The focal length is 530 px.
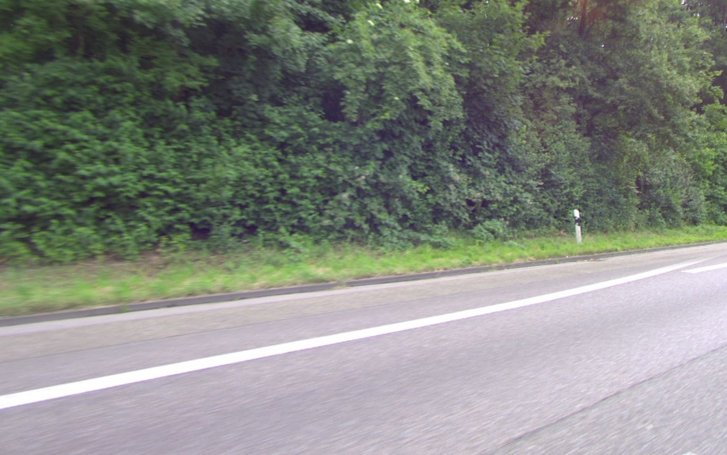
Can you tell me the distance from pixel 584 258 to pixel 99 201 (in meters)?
11.4

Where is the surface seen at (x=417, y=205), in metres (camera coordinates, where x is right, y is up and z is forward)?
(1.46, 0.57, 13.99)

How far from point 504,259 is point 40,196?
9.24 m

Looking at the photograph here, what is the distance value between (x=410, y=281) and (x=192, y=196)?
4.62 meters

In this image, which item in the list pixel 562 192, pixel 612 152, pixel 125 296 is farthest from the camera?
pixel 612 152

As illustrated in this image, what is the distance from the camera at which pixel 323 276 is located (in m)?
9.29

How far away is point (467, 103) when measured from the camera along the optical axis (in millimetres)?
15167

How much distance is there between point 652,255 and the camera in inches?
548

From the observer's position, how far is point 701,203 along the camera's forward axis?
22909mm

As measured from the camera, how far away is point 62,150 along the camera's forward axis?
9776 millimetres

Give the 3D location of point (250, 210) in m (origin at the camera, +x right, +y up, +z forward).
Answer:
(-2.35, 0.36, 11.35)

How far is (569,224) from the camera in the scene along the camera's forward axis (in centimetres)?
1763

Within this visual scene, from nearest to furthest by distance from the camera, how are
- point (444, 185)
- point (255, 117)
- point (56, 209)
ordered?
point (56, 209) → point (255, 117) → point (444, 185)

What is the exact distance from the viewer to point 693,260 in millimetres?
12852

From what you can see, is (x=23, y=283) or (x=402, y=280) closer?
(x=23, y=283)

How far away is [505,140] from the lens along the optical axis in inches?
634

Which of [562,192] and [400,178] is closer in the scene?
[400,178]

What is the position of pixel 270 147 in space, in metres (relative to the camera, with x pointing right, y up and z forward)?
(-1.99, 1.66, 11.54)

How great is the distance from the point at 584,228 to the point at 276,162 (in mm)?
11972

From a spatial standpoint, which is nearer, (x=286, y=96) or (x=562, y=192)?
(x=286, y=96)

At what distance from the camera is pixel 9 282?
8.22 m

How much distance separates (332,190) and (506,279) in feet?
15.9

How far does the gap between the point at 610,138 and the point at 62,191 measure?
1861 cm
